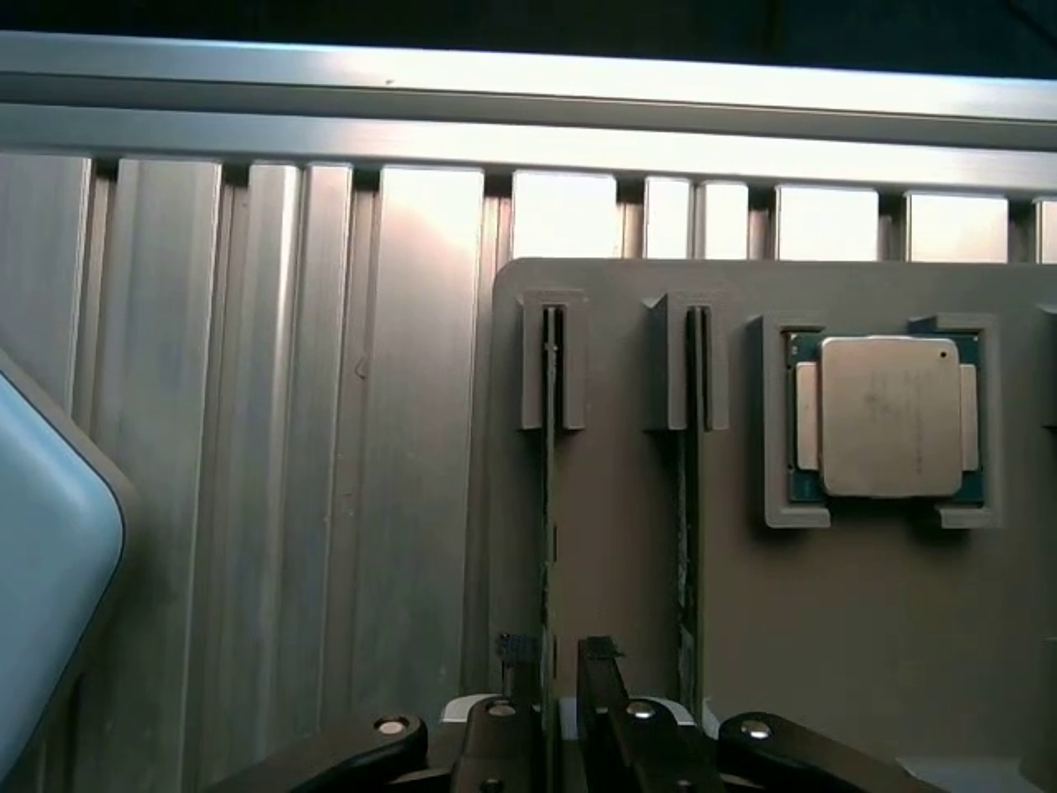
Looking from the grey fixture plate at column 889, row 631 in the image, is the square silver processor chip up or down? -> up
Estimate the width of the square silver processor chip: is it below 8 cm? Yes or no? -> yes
